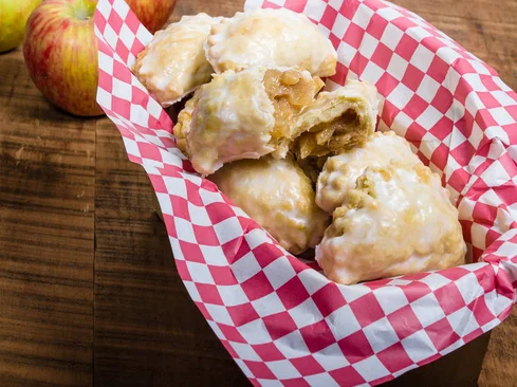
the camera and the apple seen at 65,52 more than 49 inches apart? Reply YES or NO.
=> NO
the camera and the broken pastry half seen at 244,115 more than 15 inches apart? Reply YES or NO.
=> YES
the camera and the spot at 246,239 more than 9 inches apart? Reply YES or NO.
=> YES
